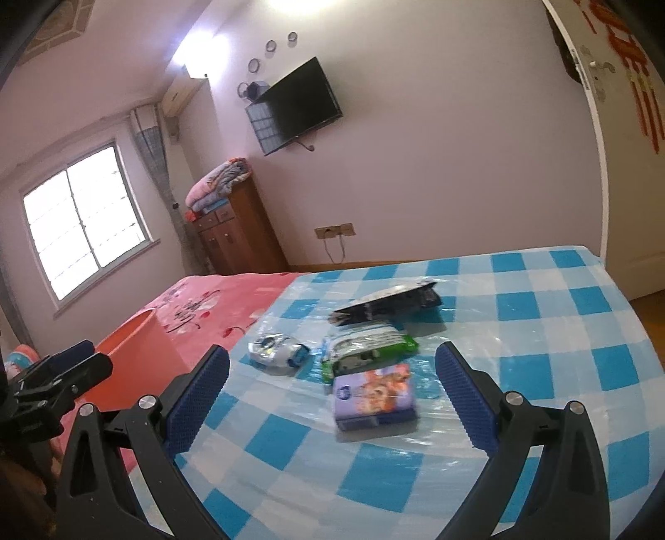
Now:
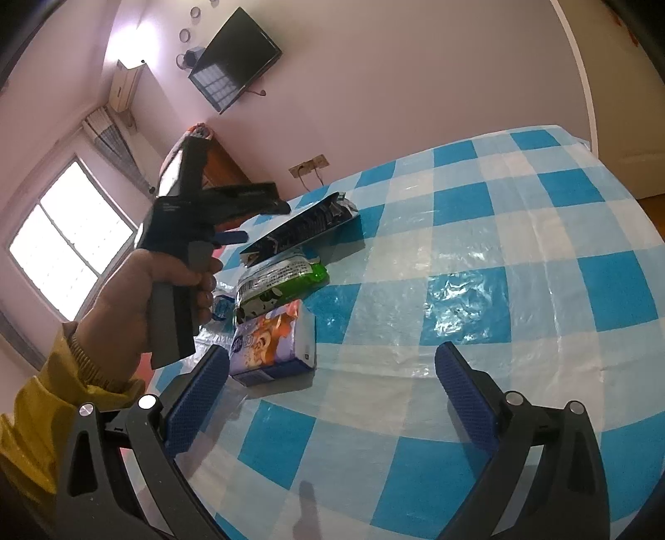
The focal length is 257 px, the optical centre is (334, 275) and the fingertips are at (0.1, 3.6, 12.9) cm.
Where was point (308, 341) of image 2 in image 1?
[413, 396]
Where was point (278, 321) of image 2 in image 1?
[392, 378]
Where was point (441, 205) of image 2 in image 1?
[502, 305]
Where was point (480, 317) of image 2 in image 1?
[533, 385]
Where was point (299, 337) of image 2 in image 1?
[412, 392]
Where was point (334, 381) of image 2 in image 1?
[437, 426]
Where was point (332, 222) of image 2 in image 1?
[426, 305]
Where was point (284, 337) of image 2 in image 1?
[402, 391]
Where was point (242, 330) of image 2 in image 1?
[347, 381]
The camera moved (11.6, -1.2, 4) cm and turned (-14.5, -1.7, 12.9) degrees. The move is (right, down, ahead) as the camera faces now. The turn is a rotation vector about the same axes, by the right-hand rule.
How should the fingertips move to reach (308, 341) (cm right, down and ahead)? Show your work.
Match in image 1: (413, 396)
Lens distortion: too large to triangulate
Depth by eye ≈ 18.5 cm
Right of the camera ≈ -2.0 cm
Down from the camera ≈ 4.9 cm
From the fingertips = (right, down, depth) - fingertips = (-2.0, 4.9, 18.5) - (0.1, 3.6, 12.9) = (-2.1, 1.3, 5.6) cm
Would the fingertips close on that exact spot? no
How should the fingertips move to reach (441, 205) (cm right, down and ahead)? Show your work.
Match in image 1: (502, 305)
Lens distortion: too large to triangulate
Depth by eye ≈ 22.1 cm
Right of the camera ≈ 10.1 cm
Down from the camera ≈ -6.6 cm
From the fingertips = (right, down, depth) - fingertips = (10.1, -6.6, 22.1) - (0.1, 3.6, 12.9) = (10.0, -10.2, 9.2) cm
Would the fingertips close on that exact spot? no
